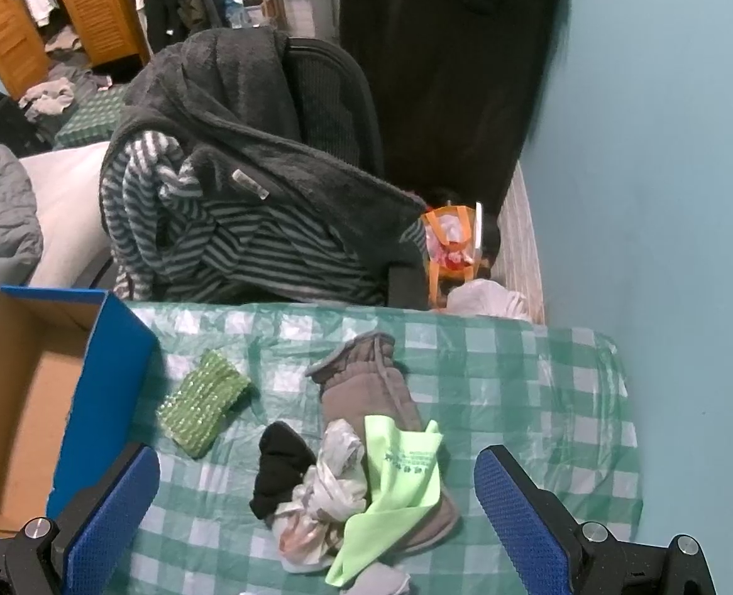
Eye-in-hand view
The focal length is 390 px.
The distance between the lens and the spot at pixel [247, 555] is 0.30 m.
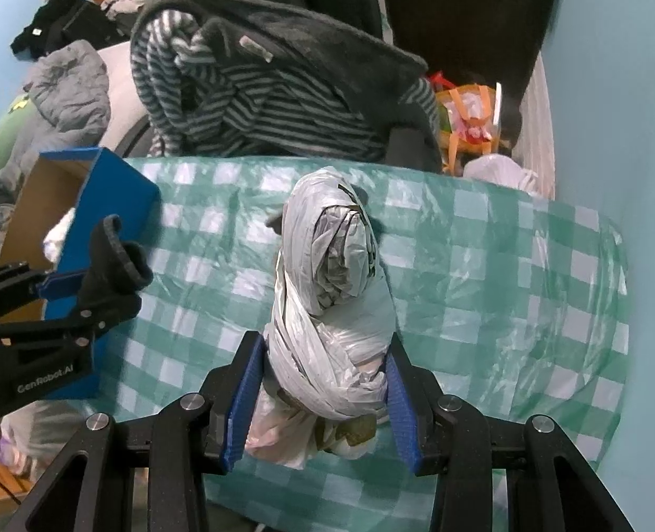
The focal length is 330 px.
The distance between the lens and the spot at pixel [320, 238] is 0.09 m.
